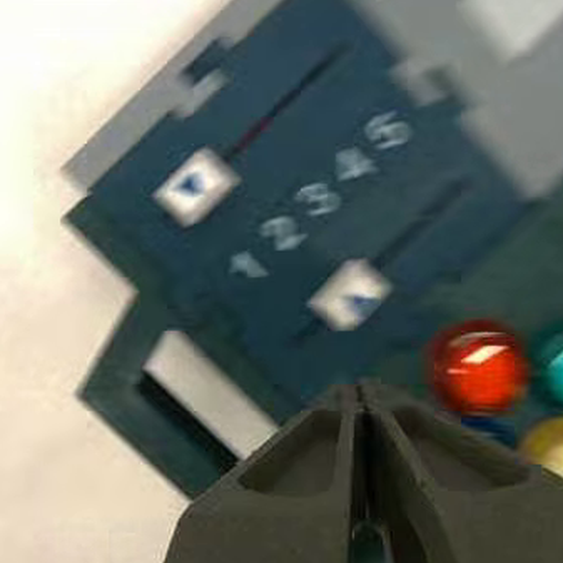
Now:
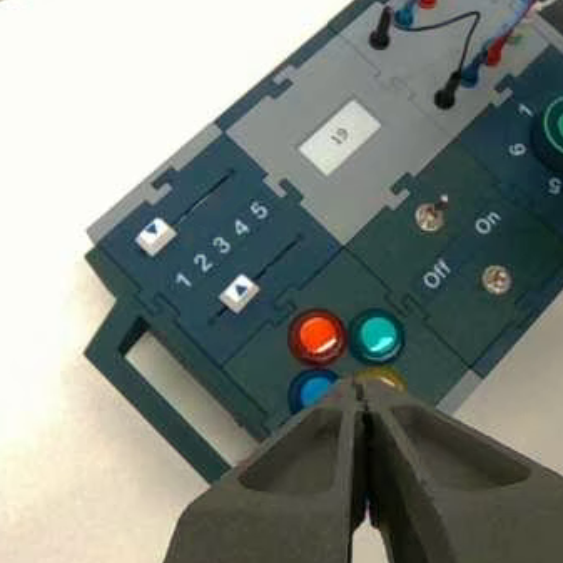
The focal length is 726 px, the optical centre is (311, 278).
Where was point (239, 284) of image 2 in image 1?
[348, 277]
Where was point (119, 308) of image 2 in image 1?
[132, 315]
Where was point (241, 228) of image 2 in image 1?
[351, 167]
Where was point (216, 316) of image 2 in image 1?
[306, 332]
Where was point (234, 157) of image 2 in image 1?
[343, 18]
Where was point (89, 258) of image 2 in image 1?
[73, 220]
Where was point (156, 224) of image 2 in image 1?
[199, 170]
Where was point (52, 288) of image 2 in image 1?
[20, 200]
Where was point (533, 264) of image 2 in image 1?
out of view
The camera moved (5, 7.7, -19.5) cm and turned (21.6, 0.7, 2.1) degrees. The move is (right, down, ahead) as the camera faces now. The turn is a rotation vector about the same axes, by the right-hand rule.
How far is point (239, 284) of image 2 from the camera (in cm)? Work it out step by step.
Match in image 1: (348, 277)
Lens distortion: small
With the camera's turn undone = (348, 277) rotated by (-21.6, -0.7, -2.1) degrees = (347, 563)
Shift in y = 563 - 284 = 279 px
Pixels from centre = 563 - 278 = 285 px
Depth = (focal length * move down - pixels from centre * move ahead) / shift = (726 * 7.7 - 285 * (-19.5)) / 279 = (5590.2 - (-5557.5)) / 279 = 11147.7 / 279 = 40.0 cm
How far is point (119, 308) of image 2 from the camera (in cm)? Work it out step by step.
Match in image 1: (132, 315)
Lens distortion: small
With the camera's turn undone = (132, 315) rotated by (-21.6, -0.7, -2.1) degrees = (111, 618)
Shift in y = 618 - 308 = 310 px
Pixels from centre = 618 - 278 = 340 px
Depth = (focal length * move down - pixels from centre * move ahead) / shift = (726 * 7.7 - 340 * (-19.5)) / 310 = (5590.2 - (-6630)) / 310 = 12220.2 / 310 = 39.4 cm
